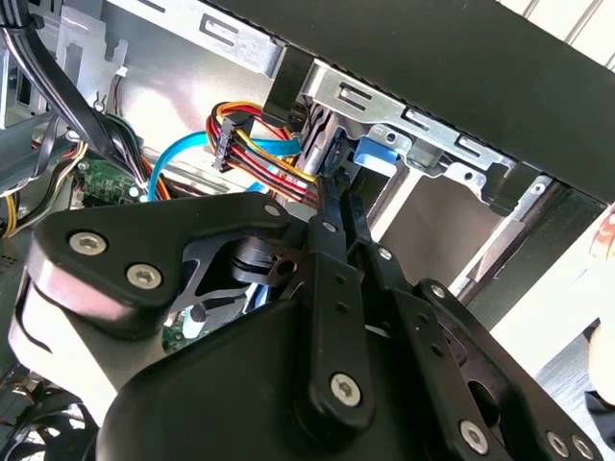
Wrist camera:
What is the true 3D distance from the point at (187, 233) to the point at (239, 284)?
3.2cm
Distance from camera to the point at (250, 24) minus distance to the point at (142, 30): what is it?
-15.2cm
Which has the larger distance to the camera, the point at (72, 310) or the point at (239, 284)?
the point at (239, 284)
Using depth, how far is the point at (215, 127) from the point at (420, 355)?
11.8cm
